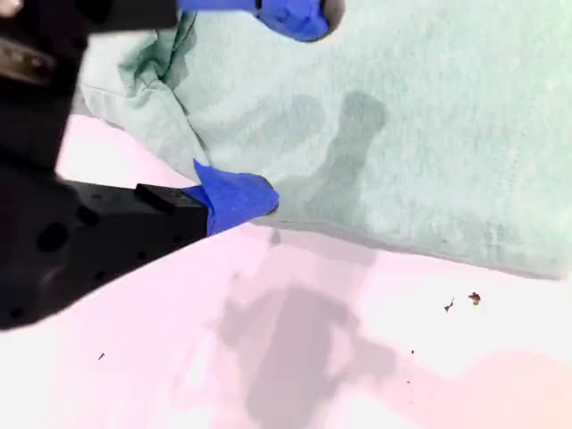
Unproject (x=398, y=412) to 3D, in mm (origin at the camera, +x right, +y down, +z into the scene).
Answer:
(25, 44, 79)

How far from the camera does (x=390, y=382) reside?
8.2 centimetres

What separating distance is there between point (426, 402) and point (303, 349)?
0.03 m

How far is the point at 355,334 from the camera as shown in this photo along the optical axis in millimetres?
90

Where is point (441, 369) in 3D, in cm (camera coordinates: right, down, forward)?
(3.4, 3.3, 7.7)

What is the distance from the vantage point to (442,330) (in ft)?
0.26

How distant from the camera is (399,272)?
87 mm

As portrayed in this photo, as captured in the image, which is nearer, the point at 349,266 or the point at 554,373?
the point at 554,373

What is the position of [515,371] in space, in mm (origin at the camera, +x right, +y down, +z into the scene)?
(45, 30, 69)

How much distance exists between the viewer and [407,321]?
0.273 ft

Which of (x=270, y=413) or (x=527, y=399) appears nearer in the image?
(x=527, y=399)

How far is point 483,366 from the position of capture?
0.07 m

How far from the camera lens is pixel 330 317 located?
95 millimetres

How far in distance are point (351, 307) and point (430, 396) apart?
1.04 inches

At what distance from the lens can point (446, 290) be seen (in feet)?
0.26

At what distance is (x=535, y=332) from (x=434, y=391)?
2.4 cm

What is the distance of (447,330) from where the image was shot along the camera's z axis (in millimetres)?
78

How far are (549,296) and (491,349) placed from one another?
0.051ft

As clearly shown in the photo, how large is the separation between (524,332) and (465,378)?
0.050ft
